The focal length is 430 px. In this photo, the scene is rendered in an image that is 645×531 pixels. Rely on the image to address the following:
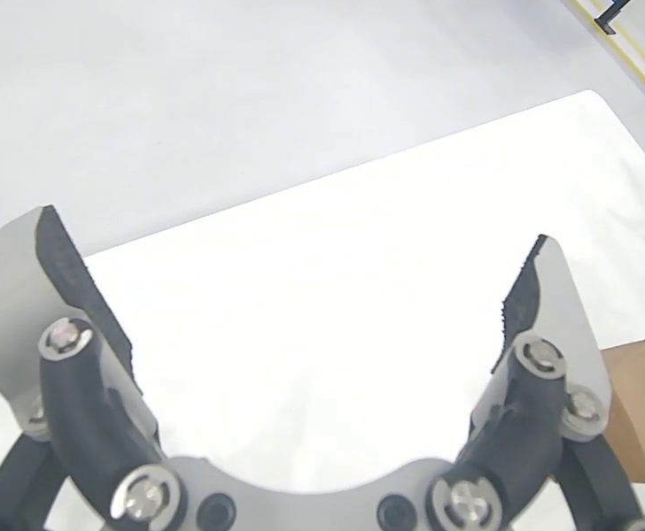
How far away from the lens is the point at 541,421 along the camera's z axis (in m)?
0.076

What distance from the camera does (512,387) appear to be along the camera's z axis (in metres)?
0.082

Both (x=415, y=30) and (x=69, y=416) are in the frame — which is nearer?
(x=69, y=416)

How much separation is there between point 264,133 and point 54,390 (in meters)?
1.134

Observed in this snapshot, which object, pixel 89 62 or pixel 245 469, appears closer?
pixel 245 469

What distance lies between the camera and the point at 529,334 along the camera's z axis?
0.089m

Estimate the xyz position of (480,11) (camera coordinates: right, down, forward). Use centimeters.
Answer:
(78.8, -125.0, 196.3)

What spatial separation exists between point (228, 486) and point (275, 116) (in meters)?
1.201

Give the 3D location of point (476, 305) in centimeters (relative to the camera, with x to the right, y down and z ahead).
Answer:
(13.6, 3.5, 38.4)

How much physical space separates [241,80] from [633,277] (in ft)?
3.431

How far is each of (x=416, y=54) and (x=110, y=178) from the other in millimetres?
1252

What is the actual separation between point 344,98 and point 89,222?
84.8 cm

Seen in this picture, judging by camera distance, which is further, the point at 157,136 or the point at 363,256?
the point at 157,136

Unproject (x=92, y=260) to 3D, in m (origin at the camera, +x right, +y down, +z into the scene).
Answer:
(-0.143, -0.003, 0.259)

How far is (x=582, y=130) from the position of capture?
60.2cm

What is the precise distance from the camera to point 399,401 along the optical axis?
0.316m

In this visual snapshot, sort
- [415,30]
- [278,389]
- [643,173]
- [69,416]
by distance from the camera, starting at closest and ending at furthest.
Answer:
[69,416] < [278,389] < [643,173] < [415,30]

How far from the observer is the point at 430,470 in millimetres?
69

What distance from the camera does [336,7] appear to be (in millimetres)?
1495

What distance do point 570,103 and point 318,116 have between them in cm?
75.7

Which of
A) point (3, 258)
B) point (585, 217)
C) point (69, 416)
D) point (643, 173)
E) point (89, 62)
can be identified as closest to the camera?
point (69, 416)

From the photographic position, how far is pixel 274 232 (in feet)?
1.059

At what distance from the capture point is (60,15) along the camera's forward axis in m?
0.990
